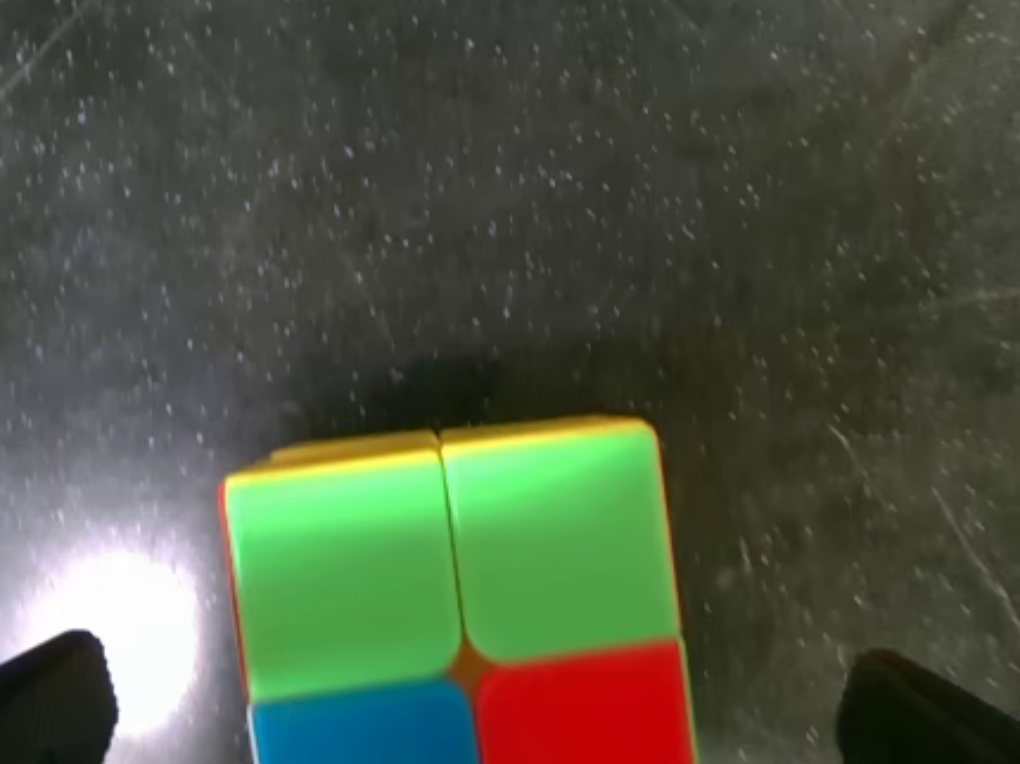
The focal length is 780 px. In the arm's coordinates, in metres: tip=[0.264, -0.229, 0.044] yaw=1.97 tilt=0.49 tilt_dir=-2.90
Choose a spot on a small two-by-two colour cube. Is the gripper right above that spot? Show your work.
Small two-by-two colour cube: pixel (459, 625)
Spot straight below the gripper: (477, 645)
Error right in the image: about -0.002 m
Error up in the image: about 0.003 m
Image right, in the arm's axes = (cos(yaw), sin(yaw)) = (cos(1.97), sin(1.97)) = (-0.389, 0.921)
Image up, in the arm's axes = (-sin(yaw), cos(yaw)) = (-0.921, -0.389)
Move = error right * image right + error up * image up = -0.002 * (-0.389, 0.921) + 0.003 * (-0.921, -0.389) = (-0.002, -0.003) m
New position = tip + move = (0.264, -0.229) + (-0.002, -0.003) = (0.262, -0.232) m
Length of the move = sqrt((-0.002)^2 + (-0.003)^2) = 0.004 m
Lined up (within 0.02 m)? 0.004 < 0.02, so yes
